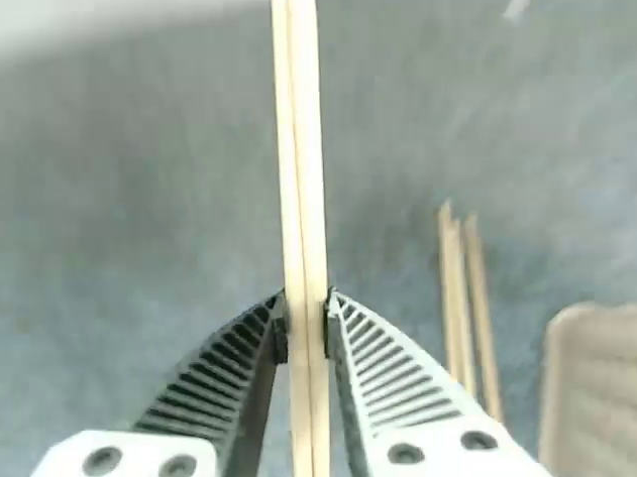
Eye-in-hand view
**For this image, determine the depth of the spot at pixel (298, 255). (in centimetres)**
That's 12.9 cm.

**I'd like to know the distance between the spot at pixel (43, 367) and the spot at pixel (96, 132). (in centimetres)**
Straight line: 15.6 cm.

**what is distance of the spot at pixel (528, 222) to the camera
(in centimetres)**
Somewhere near 27.9 cm.

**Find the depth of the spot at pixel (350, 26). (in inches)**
It's 12.2 in away.

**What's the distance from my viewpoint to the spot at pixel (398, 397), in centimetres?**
Close to 8.9 cm.

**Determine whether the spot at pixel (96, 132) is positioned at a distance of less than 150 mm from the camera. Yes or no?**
No

